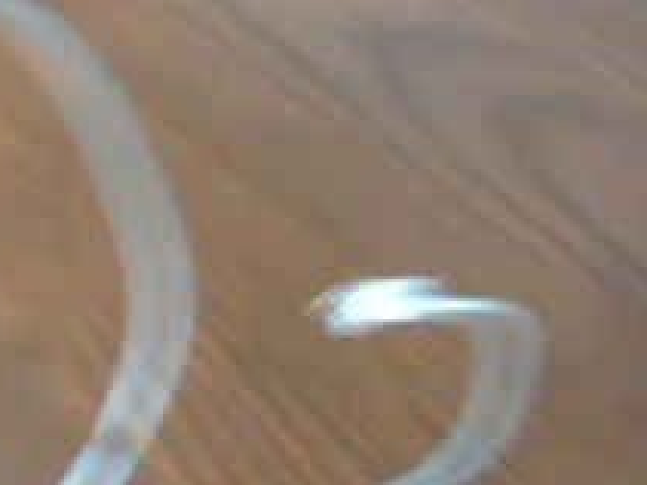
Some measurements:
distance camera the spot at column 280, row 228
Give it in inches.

20.0

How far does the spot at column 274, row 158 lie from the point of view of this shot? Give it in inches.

21.1

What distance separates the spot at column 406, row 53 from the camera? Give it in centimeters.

56.2

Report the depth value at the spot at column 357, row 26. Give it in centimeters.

58.1

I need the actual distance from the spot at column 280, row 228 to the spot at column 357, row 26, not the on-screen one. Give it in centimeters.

13.8

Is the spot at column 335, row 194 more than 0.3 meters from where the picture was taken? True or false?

true

